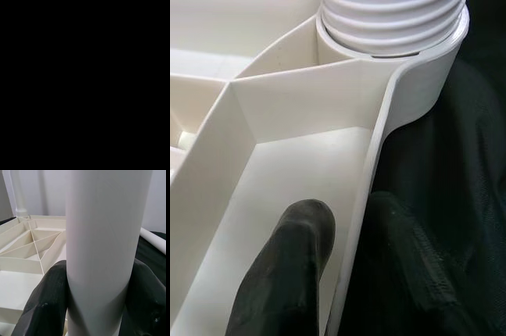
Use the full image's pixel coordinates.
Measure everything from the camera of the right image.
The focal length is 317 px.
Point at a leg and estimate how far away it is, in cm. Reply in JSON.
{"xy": [395, 23], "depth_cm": 10.1}
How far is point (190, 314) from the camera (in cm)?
11.9
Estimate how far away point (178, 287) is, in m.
0.117
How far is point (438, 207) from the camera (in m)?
0.117
